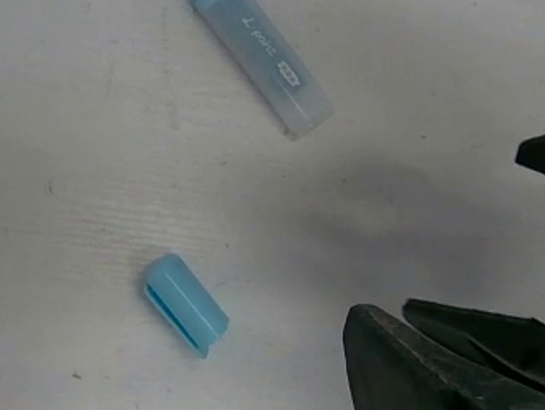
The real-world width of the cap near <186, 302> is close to 2 centimeters.
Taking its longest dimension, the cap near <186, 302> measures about 4 centimeters.
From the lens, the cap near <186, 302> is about 27 centimeters away.
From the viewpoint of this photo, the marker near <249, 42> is 29 centimeters away.
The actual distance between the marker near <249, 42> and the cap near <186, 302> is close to 12 centimeters.
